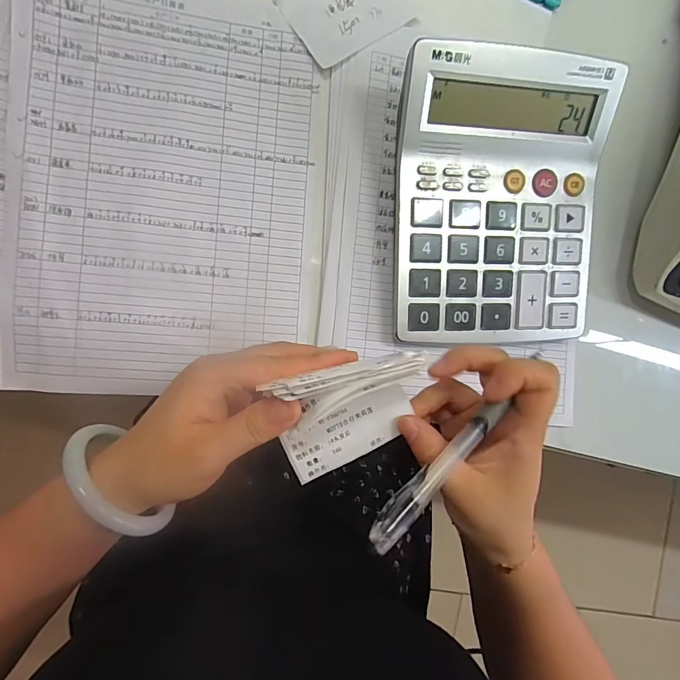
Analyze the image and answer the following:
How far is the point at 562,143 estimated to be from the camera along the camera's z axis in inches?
11.90

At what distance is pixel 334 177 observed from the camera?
31.2cm

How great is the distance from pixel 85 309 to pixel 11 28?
192mm

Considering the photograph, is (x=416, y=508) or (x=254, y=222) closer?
(x=416, y=508)

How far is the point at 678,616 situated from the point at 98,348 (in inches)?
72.02

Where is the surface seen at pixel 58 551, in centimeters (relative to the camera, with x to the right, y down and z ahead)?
(-14.9, 11.2, 21.5)

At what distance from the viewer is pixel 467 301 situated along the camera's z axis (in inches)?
12.11

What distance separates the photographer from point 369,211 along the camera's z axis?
315 millimetres

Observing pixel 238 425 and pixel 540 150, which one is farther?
pixel 540 150

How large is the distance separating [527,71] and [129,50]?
0.278 metres

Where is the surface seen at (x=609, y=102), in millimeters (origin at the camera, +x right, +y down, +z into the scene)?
(195, -172, 294)

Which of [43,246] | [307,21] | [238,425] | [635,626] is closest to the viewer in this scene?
[238,425]

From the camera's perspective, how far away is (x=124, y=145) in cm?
28.8

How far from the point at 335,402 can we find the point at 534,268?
21.8 centimetres

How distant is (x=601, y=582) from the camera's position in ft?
4.701

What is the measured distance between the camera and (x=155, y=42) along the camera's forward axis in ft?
0.958

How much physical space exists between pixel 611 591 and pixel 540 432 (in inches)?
66.46

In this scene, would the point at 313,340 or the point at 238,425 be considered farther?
the point at 313,340

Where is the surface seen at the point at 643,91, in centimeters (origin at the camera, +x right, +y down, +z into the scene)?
(28.5, -23.2, 38.1)

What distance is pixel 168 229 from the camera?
0.963ft

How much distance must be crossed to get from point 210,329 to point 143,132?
0.483ft

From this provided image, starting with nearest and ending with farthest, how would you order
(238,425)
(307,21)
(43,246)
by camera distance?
(238,425) → (43,246) → (307,21)

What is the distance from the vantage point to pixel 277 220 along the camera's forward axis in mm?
307
